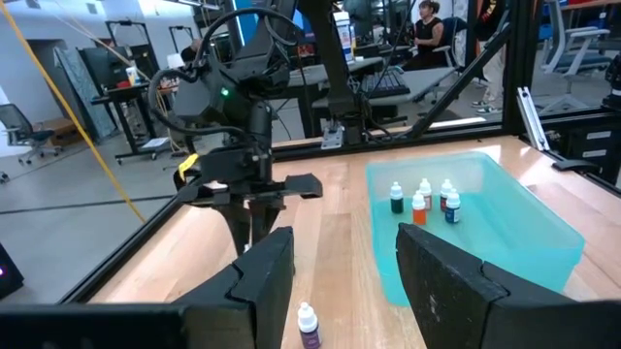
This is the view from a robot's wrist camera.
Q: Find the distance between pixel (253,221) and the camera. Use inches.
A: ~14.9 inches.
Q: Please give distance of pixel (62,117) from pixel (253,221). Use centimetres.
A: ~634.4 centimetres.
